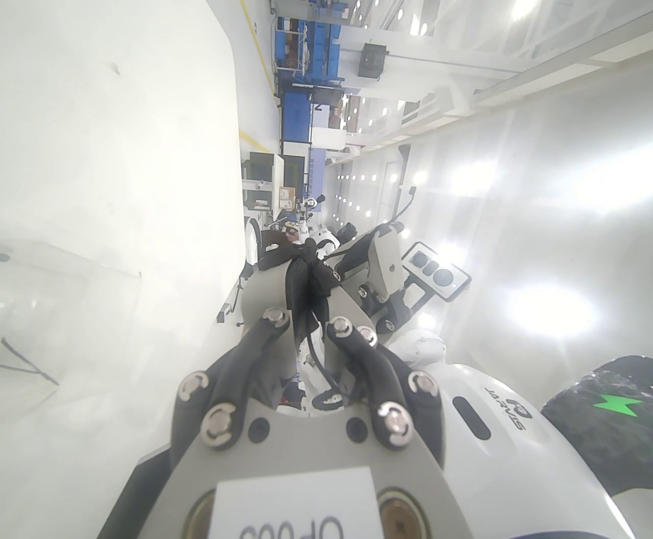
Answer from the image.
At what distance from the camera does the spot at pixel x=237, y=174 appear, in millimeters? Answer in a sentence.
The spot at pixel x=237, y=174 has a depth from the camera of 666 mm.
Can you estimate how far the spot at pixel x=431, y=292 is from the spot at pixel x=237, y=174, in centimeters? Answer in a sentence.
A string stretched from the spot at pixel x=237, y=174 to the spot at pixel x=431, y=292 would measure 62.8 cm.
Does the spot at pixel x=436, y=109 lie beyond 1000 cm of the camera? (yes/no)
No.
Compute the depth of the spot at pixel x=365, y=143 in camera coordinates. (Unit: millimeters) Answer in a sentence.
In this image, the depth of the spot at pixel x=365, y=143 is roughly 6363 mm.
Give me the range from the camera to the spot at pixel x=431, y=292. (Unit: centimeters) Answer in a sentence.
From the viewpoint of this photo, the spot at pixel x=431, y=292 is 23.4 cm away.
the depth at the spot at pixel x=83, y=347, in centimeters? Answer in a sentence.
The depth of the spot at pixel x=83, y=347 is 19.9 cm.
